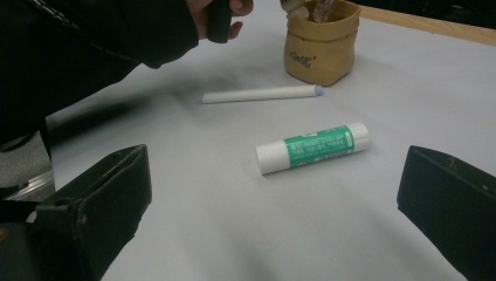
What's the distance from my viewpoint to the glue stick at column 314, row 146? ~8.3 in.
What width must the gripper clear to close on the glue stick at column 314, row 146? ~0.9 in.
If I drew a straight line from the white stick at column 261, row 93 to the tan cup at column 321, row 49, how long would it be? ~3.1 in.
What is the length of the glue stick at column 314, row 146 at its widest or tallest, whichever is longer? ~3.8 in.
